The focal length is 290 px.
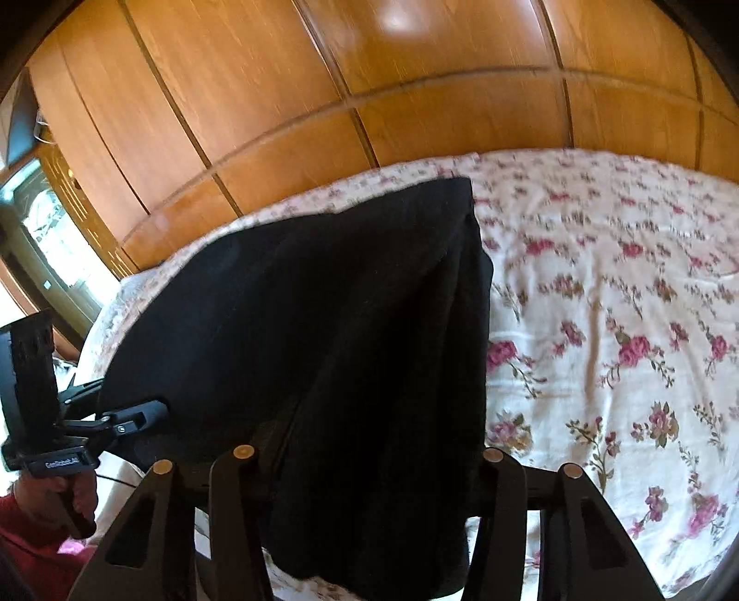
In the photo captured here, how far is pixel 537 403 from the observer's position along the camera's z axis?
0.444 ft

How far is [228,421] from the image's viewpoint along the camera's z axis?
0.139 metres

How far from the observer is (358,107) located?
40.4cm

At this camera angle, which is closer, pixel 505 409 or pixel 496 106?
pixel 505 409

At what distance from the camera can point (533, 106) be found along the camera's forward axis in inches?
12.47

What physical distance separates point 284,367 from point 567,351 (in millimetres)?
175

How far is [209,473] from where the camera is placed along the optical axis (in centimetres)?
6.7

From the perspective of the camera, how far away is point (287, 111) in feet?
1.387

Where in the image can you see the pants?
(324, 301)

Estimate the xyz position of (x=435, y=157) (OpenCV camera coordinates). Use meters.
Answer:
(0.124, -0.296, 0.448)

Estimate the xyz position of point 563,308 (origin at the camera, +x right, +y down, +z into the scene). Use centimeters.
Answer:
(14.1, -0.8, 16.9)

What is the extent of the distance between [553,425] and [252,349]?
0.593 ft

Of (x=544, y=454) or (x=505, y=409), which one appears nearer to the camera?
(x=544, y=454)

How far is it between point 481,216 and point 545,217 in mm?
72

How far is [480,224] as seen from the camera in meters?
0.266

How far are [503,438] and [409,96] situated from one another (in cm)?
50.5

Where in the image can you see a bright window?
[51, 231]

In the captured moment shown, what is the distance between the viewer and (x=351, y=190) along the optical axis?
447 millimetres

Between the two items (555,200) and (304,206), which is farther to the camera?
(304,206)
